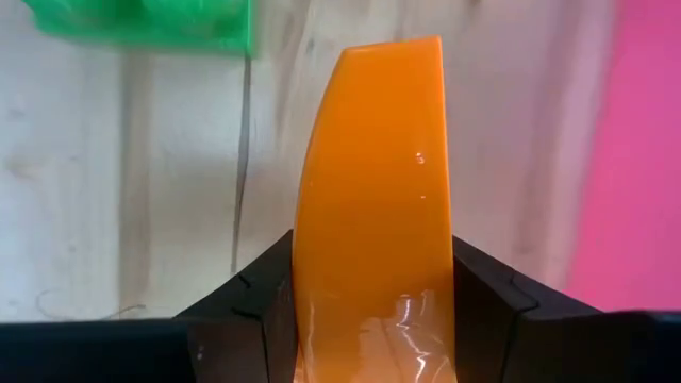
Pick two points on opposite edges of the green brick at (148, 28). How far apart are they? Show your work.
Physical span ≈ 6.4 cm
Edge pixels: (38, 28), (252, 28)
Apparent span = 252 − 38 = 214 px
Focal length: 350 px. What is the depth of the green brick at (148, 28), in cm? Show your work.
Depth = focal length × physical span ÷ apparent span = 350 × 6.4 ÷ 214 = 10.5 cm
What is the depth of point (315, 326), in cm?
8.0
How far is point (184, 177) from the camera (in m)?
0.132
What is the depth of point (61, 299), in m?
0.135
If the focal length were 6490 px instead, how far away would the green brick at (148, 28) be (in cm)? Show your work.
Depth = focal length × physical span ÷ apparent span = 6490 × 6.4 ÷ 214 = 194.1 cm
